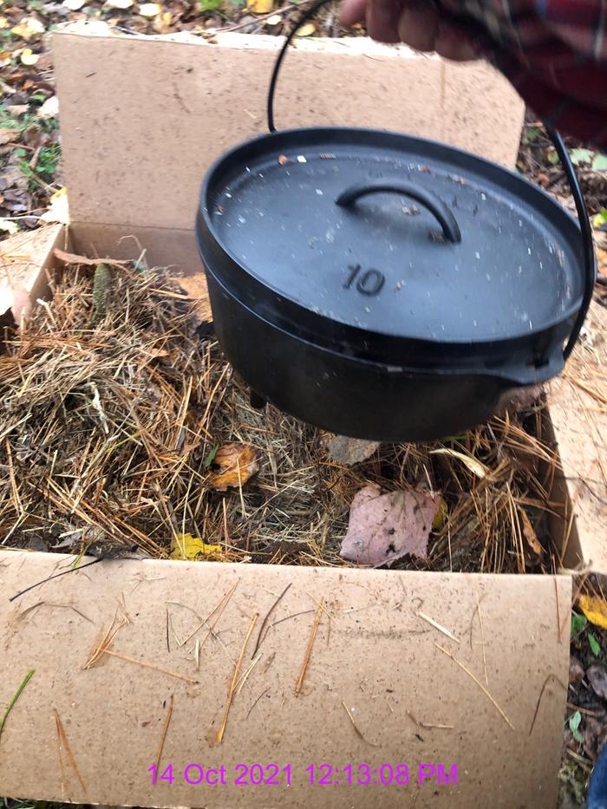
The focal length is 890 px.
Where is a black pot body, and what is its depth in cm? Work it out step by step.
Pixel: (349, 382)
Opposite edges: (219, 341), (487, 419)
Span in the image = sqrt((487 - 219)^2 + (419 - 341)^2) = 279 px
Physical span: about 19.2 cm
Distance from the camera = focal length * physical span / span in the image = 890 * 19.2 / 279 = 61.2 cm
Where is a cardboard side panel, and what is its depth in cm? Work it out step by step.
Pixel: (226, 108)
Opposite edges: (63, 129), (511, 88)
Span in the image = sqrt((511 - 63)^2 + (129 - 88)^2) = 450 px
Physical span: about 46.6 cm
Distance from the camera = focal length * physical span / span in the image = 890 * 46.6 / 450 = 92.2 cm
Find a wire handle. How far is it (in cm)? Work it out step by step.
Pixel: (559, 151)
Opposite edges: (289, 34), (596, 257)
Span in the image = sqrt((596 - 289)^2 + (257 - 34)^2) = 379 px
Physical span: about 25.7 cm
Distance from the camera = focal length * physical span / span in the image = 890 * 25.7 / 379 = 60.4 cm
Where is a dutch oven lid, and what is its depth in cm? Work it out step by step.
Pixel: (391, 238)
Opposite edges: (204, 198), (581, 274)
Span in the image = sqrt((581 - 204)^2 + (274 - 198)^2) = 385 px
Physical span: about 27.6 cm
Distance from the camera = focal length * physical span / span in the image = 890 * 27.6 / 385 = 63.8 cm
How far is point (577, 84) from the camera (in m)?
0.47
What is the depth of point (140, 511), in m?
0.76
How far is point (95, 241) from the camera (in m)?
0.97
